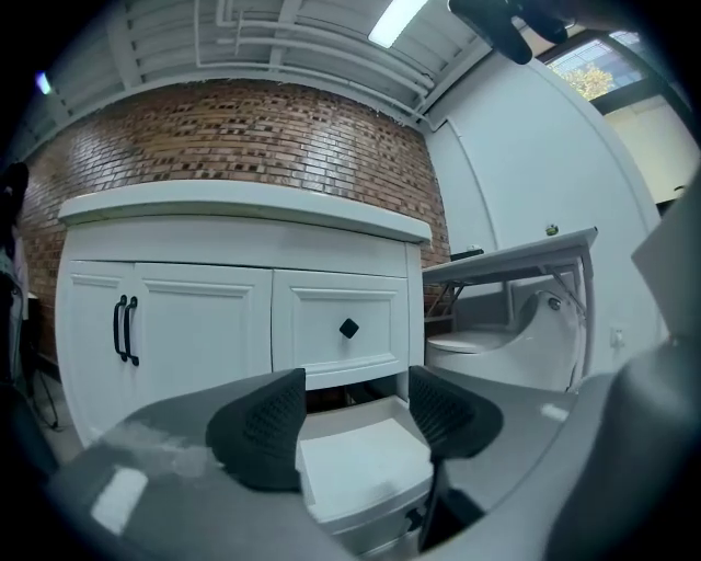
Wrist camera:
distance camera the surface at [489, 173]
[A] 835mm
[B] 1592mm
[A] 835mm
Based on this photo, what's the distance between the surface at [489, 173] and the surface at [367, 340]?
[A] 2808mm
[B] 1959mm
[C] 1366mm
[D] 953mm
[C] 1366mm
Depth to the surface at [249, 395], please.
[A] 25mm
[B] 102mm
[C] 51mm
[C] 51mm
